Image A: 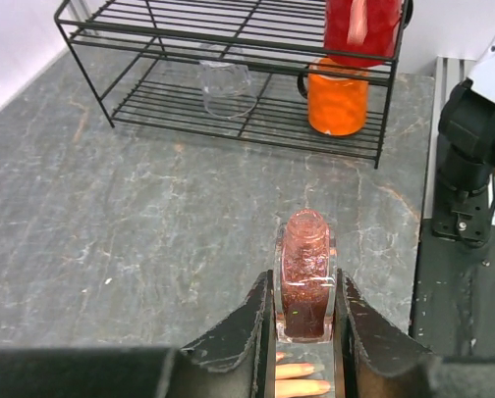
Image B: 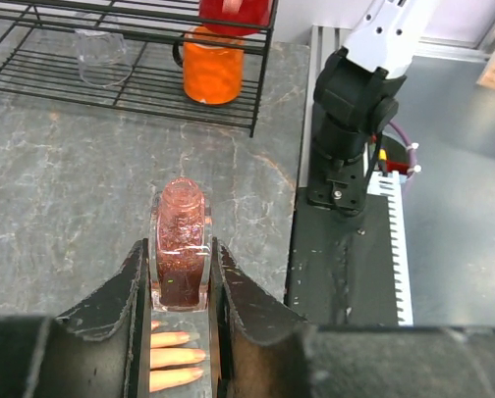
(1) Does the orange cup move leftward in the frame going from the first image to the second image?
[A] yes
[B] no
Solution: A
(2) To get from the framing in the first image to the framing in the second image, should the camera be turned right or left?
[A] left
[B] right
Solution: B
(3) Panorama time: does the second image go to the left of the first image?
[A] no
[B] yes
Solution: A
